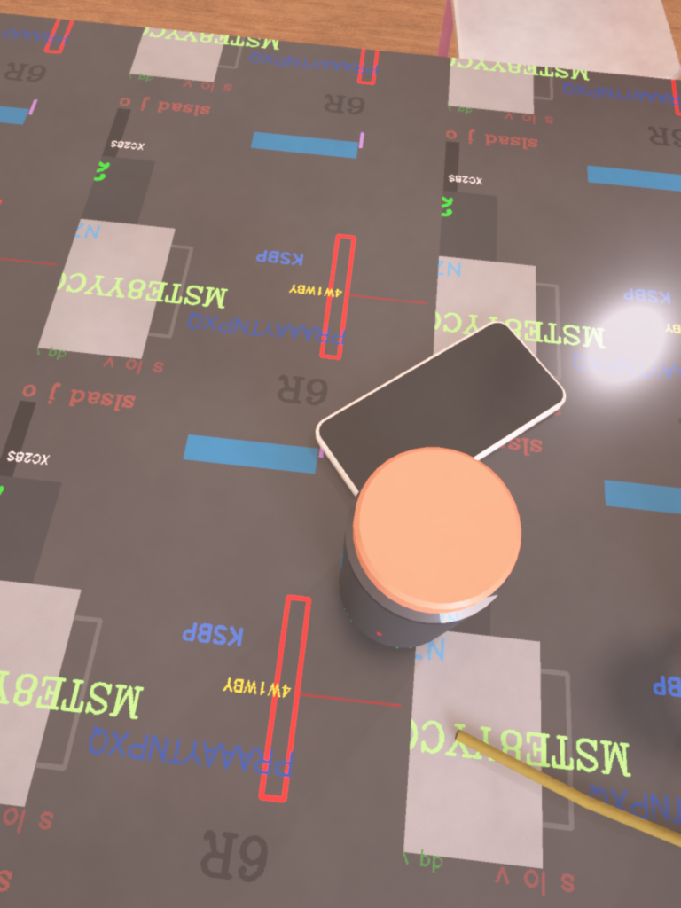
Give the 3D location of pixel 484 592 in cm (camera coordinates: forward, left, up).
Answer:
(24.4, -5.6, -5.4)

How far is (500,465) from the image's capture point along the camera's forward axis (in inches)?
16.19

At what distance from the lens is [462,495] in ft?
0.847

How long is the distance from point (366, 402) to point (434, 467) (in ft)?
0.529

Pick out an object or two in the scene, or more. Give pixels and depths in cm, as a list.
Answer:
- phone (444, 405): 41.7 cm

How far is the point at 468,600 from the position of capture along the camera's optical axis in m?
0.243

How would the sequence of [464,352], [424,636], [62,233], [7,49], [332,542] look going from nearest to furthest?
[424,636], [332,542], [464,352], [62,233], [7,49]

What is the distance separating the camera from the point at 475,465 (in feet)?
0.863

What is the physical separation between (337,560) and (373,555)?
0.140 metres

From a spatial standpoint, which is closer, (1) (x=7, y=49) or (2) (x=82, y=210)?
(2) (x=82, y=210)

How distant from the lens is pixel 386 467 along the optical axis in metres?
0.262

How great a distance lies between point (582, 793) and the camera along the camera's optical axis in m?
0.337

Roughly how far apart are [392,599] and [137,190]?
15.60 inches

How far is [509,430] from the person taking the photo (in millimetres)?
412

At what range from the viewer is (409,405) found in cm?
41.7

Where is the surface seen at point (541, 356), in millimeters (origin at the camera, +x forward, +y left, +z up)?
(443, -141, 69)

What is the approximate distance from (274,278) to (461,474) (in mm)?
262

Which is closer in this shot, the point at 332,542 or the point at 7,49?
the point at 332,542
